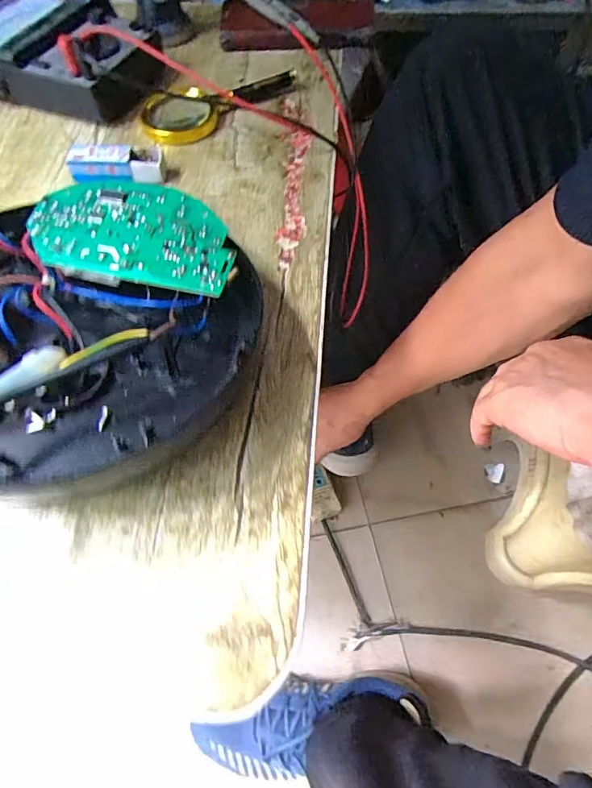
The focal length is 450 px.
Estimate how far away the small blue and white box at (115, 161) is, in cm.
36.3
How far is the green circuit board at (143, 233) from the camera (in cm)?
28.7
